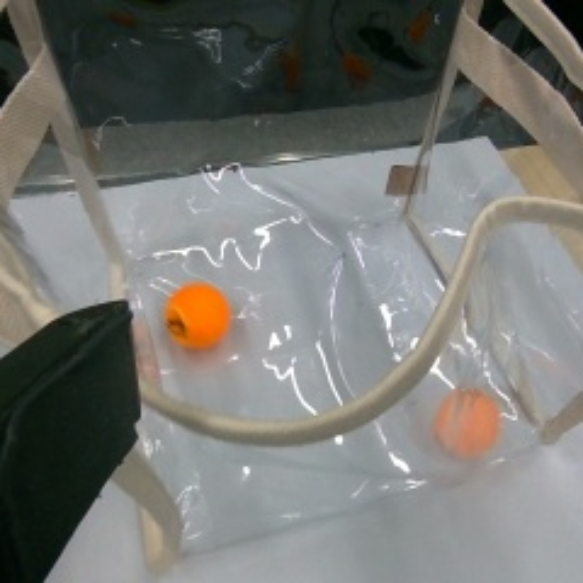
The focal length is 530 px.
How far away does the bag seen at (265, 173) sit from the point where this was shot? Measure in cm. Answer: 42.5 centimeters
For a two-finger grasp, how wide is the orange ball seen at (197, 312)? Measure in cm. Answer: 3.9 centimeters
Please report the distance between the lens and the orange ball seen at (197, 312). Measure in cm. Answer: 32.5 centimeters
